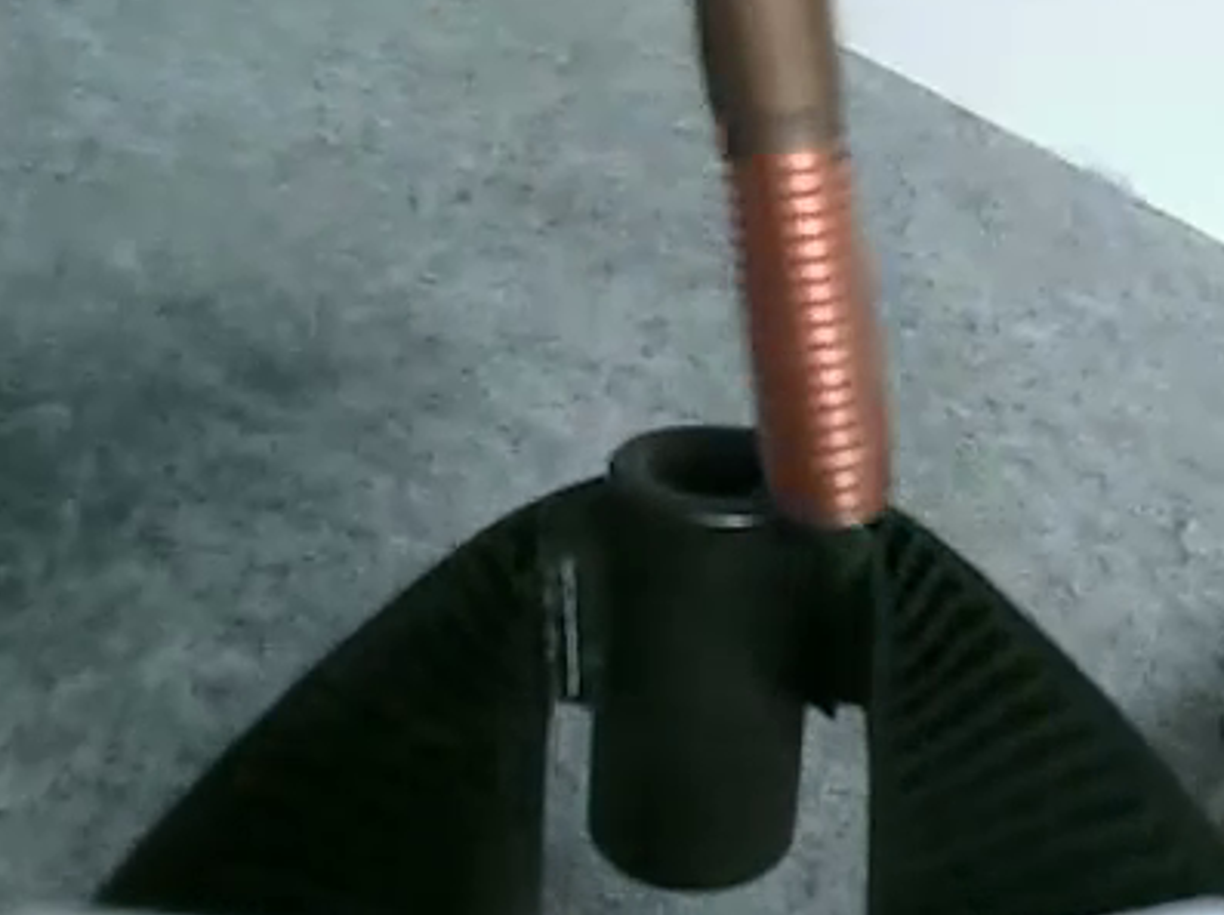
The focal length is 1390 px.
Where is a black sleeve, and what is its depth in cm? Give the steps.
Pixel: (689, 651)
Endpoints: (694, 425), (733, 889)
Size in the image = √((733 − 694)² + (889 − 425)²) = 466 px
Actual size ≈ 4.1 cm
Distance = focal length × actual size ÷ size in the image = 1390 × 4.1 ÷ 466 = 12.2 cm
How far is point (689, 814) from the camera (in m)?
0.121
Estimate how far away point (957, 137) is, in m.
0.497
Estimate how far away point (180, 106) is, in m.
0.388
